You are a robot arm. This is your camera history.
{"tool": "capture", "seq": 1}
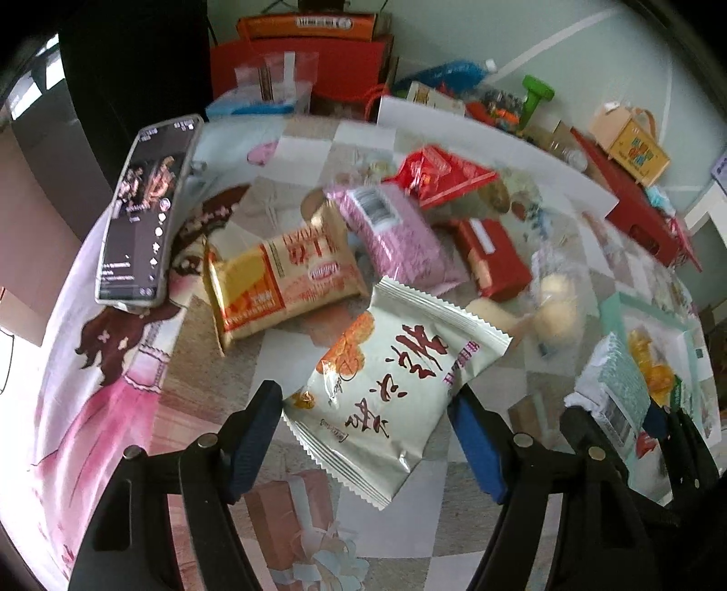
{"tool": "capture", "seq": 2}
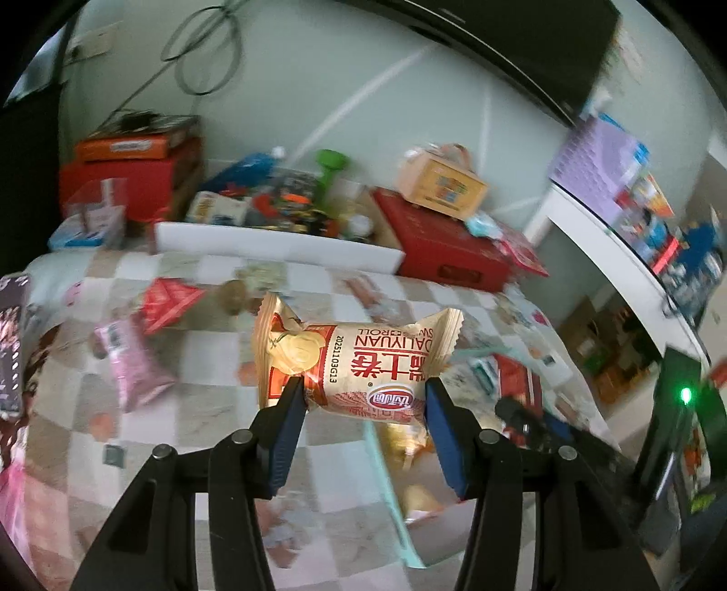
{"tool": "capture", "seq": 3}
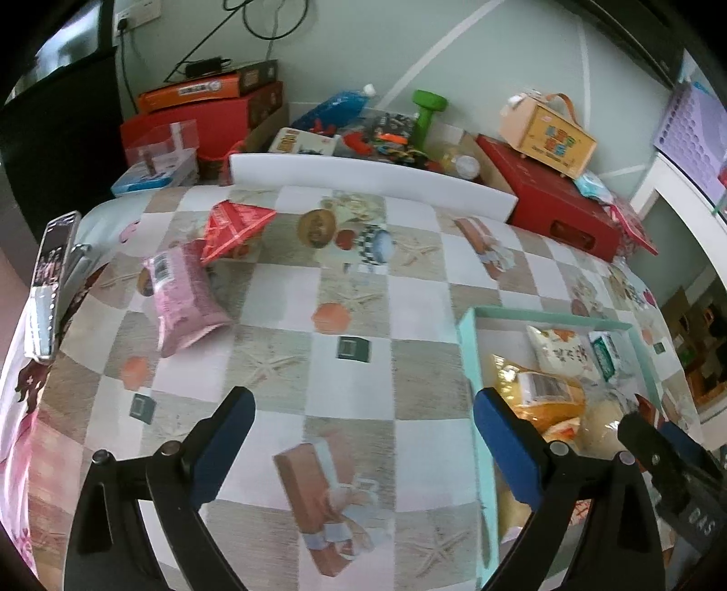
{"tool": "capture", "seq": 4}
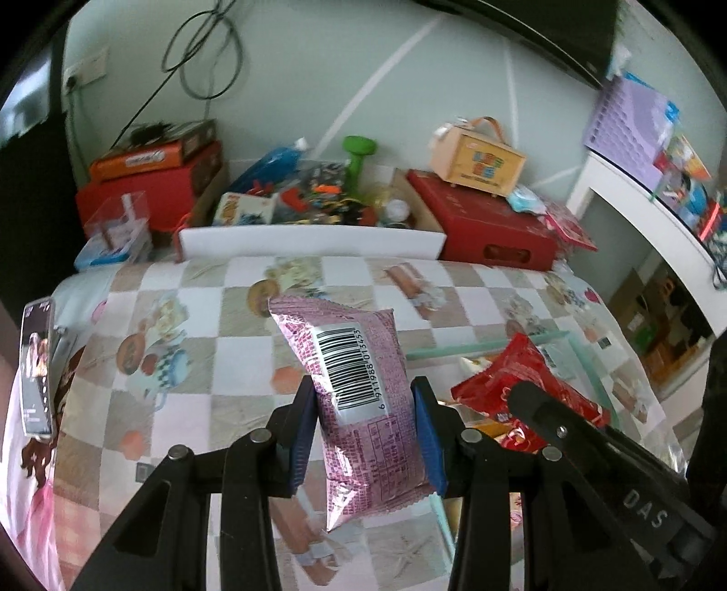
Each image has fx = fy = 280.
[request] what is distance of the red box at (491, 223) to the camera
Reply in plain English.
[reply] Roughly 0.491 m from the viewpoint.
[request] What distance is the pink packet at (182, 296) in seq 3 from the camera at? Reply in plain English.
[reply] Maybe 0.174 m.
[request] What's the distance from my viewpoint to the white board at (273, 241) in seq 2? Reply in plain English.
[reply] Its depth is about 0.391 m.
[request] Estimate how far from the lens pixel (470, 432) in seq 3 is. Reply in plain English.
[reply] Its depth is about 0.185 m.
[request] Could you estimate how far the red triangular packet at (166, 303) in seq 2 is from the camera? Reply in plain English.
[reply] The camera is 0.229 m from the red triangular packet at (166, 303) in seq 2.
